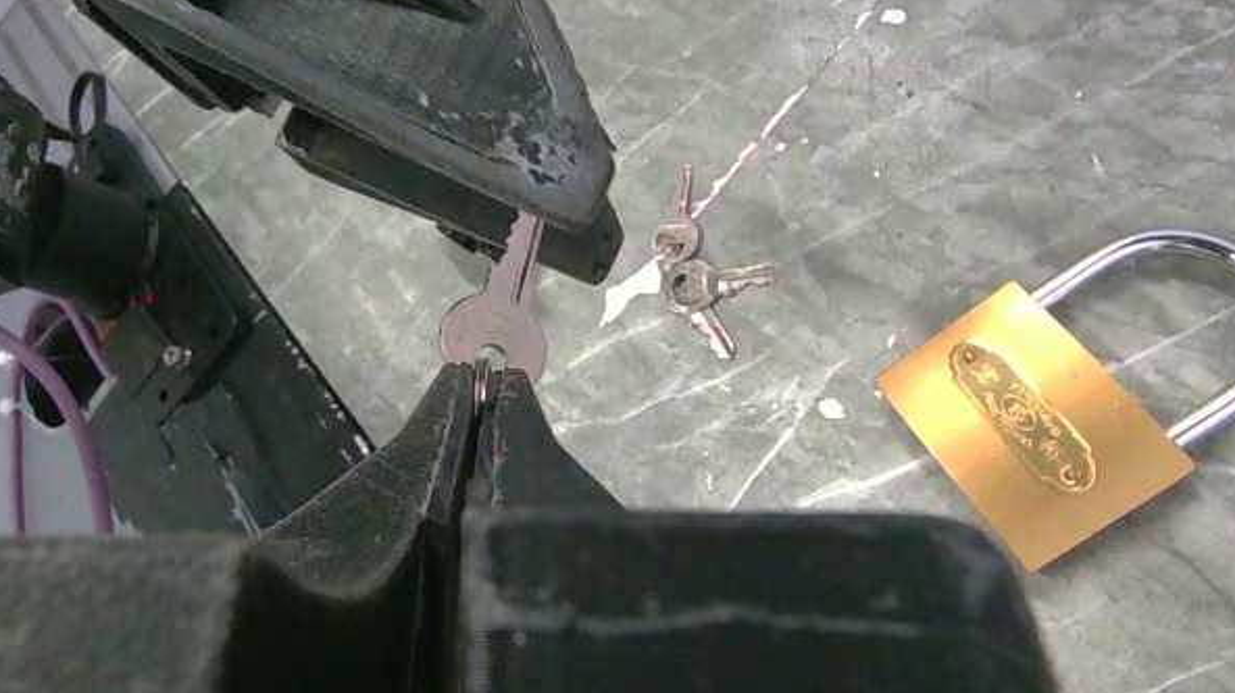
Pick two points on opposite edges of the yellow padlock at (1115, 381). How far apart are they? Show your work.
Actual size ≈ 6.3 cm
Edges: (1045, 283), (1183, 476)
Size in pixels = √((1183 - 1045)² + (476 - 283)²) = 237 px
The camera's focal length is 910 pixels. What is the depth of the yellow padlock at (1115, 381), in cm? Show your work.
Depth = focal length · actual size / size in pixels = 910 · 6.3 / 237 = 24.2 cm
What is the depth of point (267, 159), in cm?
46.6
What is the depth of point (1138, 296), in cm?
25.8
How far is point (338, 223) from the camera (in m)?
0.426
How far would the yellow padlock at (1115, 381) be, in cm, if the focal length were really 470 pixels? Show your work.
Depth = focal length · actual size / size in pixels = 470 · 6.3 / 237 = 12.5 cm
